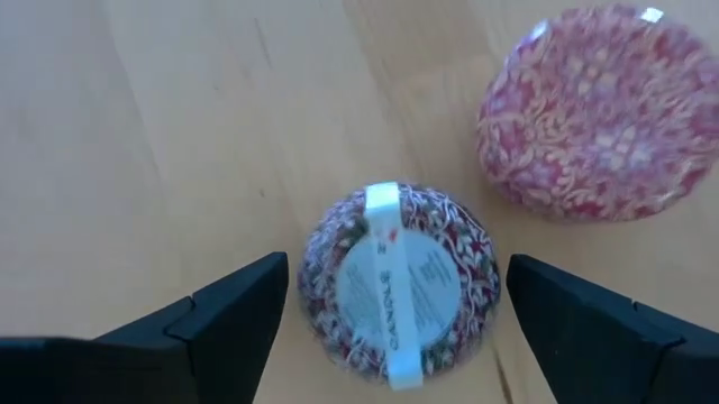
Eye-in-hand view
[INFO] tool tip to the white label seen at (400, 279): 0.5 inches.
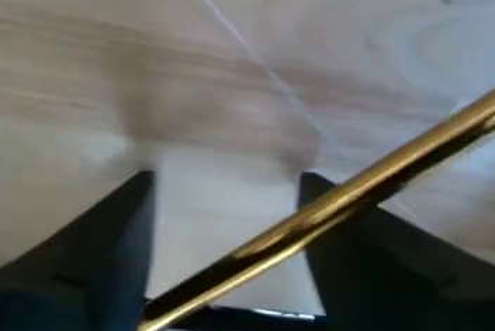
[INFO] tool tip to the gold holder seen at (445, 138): 1.9 inches.
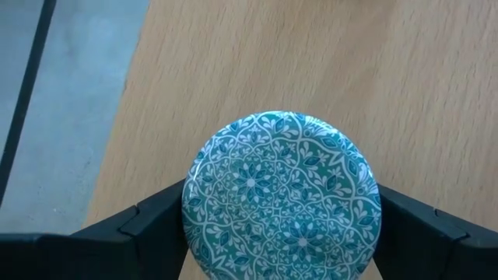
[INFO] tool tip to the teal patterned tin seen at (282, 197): 1.3 inches.
